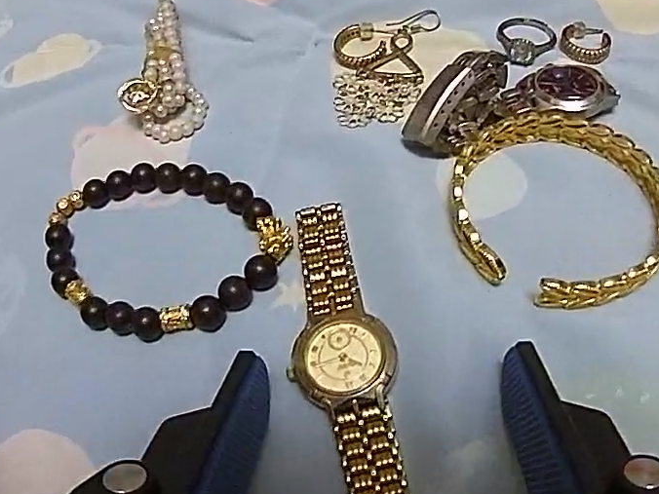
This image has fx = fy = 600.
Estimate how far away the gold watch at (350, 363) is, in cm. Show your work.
True size ≈ 2.3 cm
Endpoints: (290, 369), (397, 359)
Size in pixels = sqrt((397 - 290)^2 + (369 - 359)^2) = 107 px
Depth = focal length * true size / size in pixels = 600 * 2.3 / 107 = 12.9 cm
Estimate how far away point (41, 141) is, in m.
0.181
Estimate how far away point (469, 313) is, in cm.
13.4
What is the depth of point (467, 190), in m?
0.156
